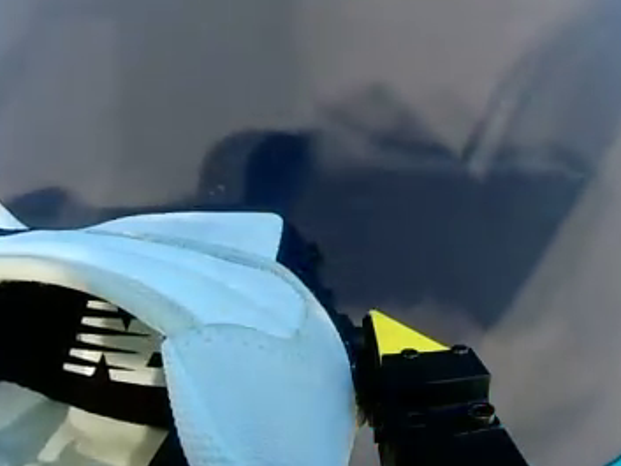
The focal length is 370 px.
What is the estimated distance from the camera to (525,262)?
9.22 inches

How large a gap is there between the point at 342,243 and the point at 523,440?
24.7cm

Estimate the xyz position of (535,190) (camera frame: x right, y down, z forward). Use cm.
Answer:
(15.9, -2.5, 22.9)

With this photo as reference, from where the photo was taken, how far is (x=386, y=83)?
218 mm

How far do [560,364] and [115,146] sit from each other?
14.74 inches

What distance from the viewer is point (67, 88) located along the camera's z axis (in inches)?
8.30

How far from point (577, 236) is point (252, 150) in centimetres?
24.8

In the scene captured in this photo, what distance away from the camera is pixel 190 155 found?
0.720 feet

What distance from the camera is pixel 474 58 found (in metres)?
0.218

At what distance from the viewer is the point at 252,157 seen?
22.1 cm

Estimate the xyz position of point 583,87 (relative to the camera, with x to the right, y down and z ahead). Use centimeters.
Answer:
(21.9, -10.9, 22.2)

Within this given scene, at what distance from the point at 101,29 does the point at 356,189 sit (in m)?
0.215

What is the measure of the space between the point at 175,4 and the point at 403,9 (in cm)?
15.9

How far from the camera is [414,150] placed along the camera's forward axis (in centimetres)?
22.3

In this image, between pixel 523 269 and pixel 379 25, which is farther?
pixel 523 269

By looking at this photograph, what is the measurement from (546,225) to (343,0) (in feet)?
0.706

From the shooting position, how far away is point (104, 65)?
0.210 m

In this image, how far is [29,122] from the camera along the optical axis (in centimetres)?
21.2

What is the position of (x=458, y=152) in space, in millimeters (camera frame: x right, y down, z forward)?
(96, -51, 224)

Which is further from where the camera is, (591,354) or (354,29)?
(591,354)
